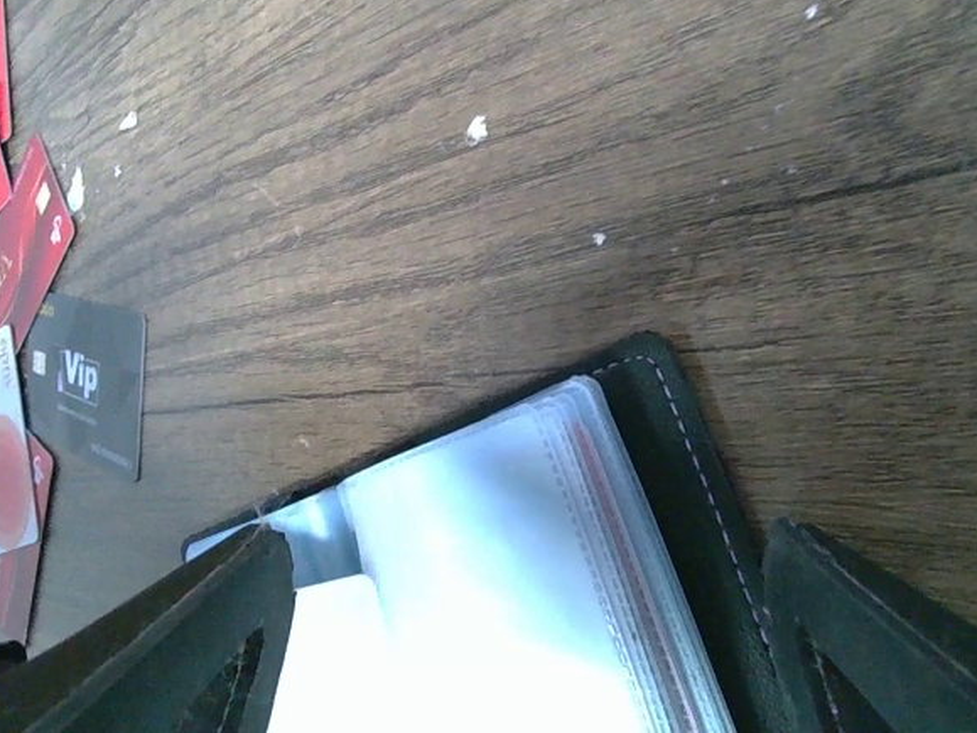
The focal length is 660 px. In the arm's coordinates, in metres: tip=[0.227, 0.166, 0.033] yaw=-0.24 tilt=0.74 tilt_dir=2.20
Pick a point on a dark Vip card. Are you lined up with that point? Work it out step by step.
Dark Vip card: at (85, 352)
Going straight down, the gripper lands at: (568, 545)
Offset right in the picture ~ -0.197 m
Offset up in the picture ~ 0.027 m
Picture right, in the arm's axes = (cos(yaw), sin(yaw)) = (cos(-0.24), sin(-0.24)) = (0.971, -0.238)
Picture up, in the arm's axes = (-sin(yaw), cos(yaw)) = (0.238, 0.971)
Move = offset right * picture right + offset up * picture up = -0.197 * (0.971, -0.238) + 0.027 * (0.238, 0.971) = (-0.185, 0.073) m
New position = tip + move = (0.227, 0.166) + (-0.185, 0.073) = (0.042, 0.239) m
Length of the move = sqrt((-0.185)**2 + 0.073**2) = 0.199 m
Lined up (within 0.02 m)? 0.199 >= 0.02, so no
